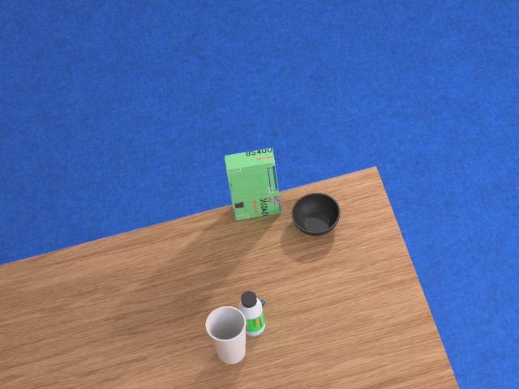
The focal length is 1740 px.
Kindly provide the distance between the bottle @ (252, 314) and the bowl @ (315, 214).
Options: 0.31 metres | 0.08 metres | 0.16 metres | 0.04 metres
0.31 metres
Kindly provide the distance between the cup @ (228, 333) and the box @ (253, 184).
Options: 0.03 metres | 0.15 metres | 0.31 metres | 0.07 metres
0.31 metres
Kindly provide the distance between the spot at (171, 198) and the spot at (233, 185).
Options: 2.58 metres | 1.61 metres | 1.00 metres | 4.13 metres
1.00 metres
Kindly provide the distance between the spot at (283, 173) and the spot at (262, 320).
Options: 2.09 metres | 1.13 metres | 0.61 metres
1.13 metres
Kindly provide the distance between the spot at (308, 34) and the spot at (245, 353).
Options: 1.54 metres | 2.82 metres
1.54 metres
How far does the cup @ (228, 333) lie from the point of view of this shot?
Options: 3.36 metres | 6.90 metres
3.36 metres
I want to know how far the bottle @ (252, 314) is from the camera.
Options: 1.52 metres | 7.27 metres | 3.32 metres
3.32 metres
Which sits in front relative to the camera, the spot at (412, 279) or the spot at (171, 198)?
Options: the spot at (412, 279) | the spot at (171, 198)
the spot at (412, 279)
